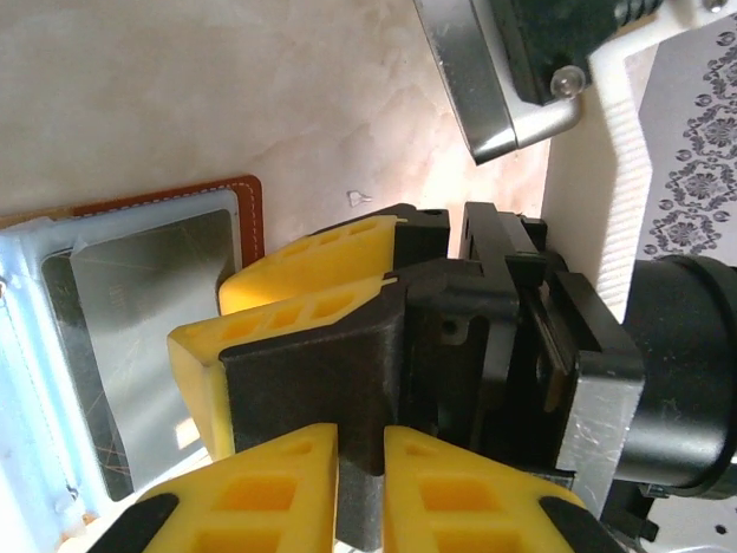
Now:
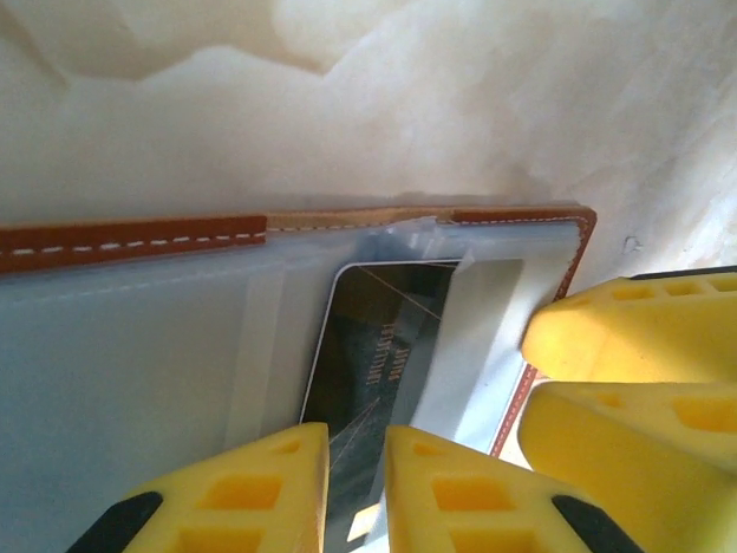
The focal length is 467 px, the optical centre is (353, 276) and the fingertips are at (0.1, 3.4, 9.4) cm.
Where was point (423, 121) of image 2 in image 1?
[59, 121]
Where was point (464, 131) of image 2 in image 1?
[110, 126]
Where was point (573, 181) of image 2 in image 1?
[257, 153]
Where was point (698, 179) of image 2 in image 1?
[405, 137]
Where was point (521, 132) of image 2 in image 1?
[176, 121]
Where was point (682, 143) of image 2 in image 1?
[367, 111]
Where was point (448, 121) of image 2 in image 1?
[87, 119]
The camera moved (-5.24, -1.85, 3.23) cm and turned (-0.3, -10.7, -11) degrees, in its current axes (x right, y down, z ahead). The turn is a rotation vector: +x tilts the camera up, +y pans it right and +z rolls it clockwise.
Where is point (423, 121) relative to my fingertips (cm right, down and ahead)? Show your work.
Match in image 1: (59, 121)
Lens distortion: small
Without the rotation = (59, 121) rotated by (0.3, 10.7, 11) degrees = (199, 91)
Parallax in x = 199 - 423 = -224 px
Pixels from centre = 199 - 353 = -154 px
Depth = (focal length × move right - pixels from centre × move ahead) / parallax = (467 × (-5.24) - (-154) × 3.23) / (-224) = (-2447.08 - (-497.42)) / (-224) = -1949.66 / (-224) = 8.7 cm
Right of the camera = (x - centre x) × depth / focal length = (423 - 353) × 8.7 / 467 = 1.3 cm
Down from the camera = (y - centre y) × depth / focal length = (121 - 276) × 8.7 / 467 = -2.9 cm
Offset = (right, down, depth) - fingertips = (1.3, -2.9, 8.7) - (0.1, 3.4, 9.4) = (1.2, -6.3, -0.7) cm
Is that point where the fingertips would close? no
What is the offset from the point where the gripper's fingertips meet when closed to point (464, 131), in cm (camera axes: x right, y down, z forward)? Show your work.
Match in image 1: (110, 126)
Lens distortion: small
Without the rotation = (110, 126) rotated by (0.3, 10.7, 11) degrees = (241, 101)
Parallax in x = 241 - 464 = -223 px
Pixels from centre = 241 - 353 = -112 px
Depth = (focal length × move right - pixels from centre × move ahead) / parallax = (467 × (-5.24) - (-112) × 3.23) / (-223) = (-2447.08 - (-361.76)) / (-223) = -2085.32 / (-223) = 9.4 cm
Right of the camera = (x - centre x) × depth / focal length = (464 - 353) × 9.4 / 467 = 2.2 cm
Down from the camera = (y - centre y) × depth / focal length = (131 - 276) × 9.4 / 467 = -2.9 cm
Offset = (right, down, depth) - fingertips = (2.2, -2.9, 9.4) - (0.1, 3.4, 9.4) = (2.1, -6.3, 0.0) cm
Is that point where the fingertips would close? no
